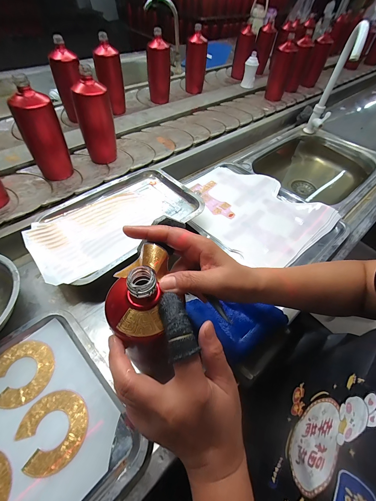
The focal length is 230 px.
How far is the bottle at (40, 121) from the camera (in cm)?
52.6
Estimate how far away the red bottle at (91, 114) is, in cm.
57.8
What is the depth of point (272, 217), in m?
0.534
